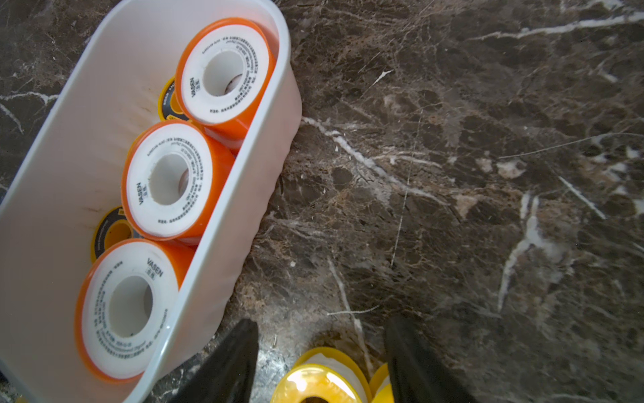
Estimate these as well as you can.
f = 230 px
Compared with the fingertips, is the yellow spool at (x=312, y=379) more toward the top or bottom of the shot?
bottom
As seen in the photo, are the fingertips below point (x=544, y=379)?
no
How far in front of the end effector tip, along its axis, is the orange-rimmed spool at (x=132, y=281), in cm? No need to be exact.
4
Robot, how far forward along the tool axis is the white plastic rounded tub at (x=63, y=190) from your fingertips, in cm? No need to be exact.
9
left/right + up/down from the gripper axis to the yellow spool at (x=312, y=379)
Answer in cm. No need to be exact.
left 1, down 5
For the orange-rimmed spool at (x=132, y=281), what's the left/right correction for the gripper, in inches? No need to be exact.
left 5
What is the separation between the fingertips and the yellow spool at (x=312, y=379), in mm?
54
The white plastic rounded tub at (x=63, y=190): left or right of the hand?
left
